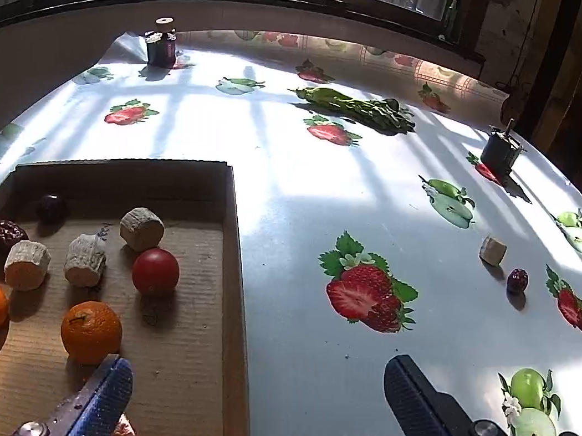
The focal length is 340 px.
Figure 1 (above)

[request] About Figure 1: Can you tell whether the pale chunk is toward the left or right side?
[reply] left
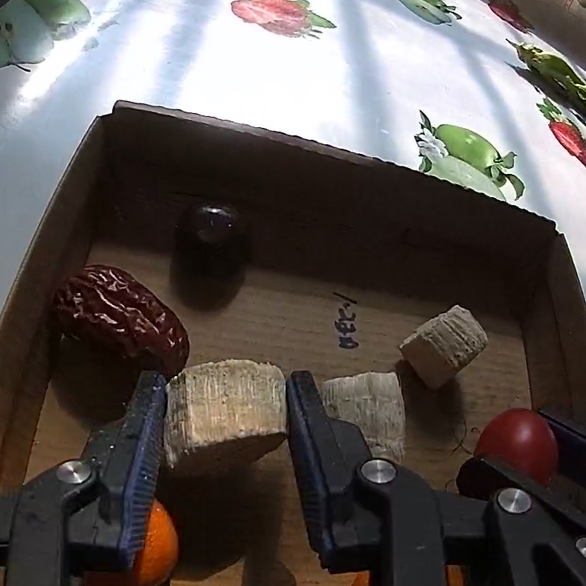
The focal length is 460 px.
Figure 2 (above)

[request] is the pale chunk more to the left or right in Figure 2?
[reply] right
